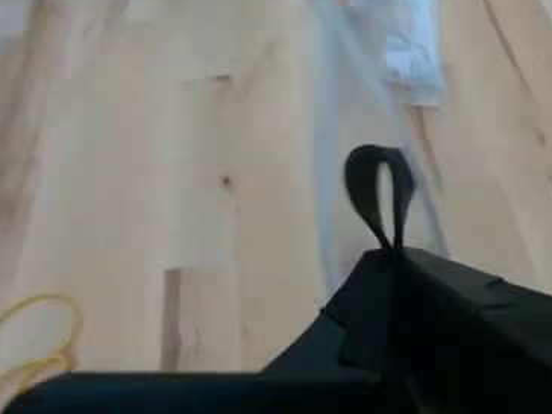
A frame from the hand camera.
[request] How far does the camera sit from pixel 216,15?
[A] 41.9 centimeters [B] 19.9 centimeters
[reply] A
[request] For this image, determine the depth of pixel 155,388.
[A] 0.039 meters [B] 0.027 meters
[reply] A
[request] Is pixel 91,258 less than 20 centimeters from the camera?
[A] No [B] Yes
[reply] A
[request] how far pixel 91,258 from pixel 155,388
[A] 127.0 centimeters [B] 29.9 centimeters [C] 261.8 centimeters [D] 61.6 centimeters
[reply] B
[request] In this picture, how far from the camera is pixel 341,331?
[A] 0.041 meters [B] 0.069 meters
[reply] B
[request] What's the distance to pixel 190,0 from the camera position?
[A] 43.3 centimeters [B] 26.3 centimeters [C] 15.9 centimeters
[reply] A
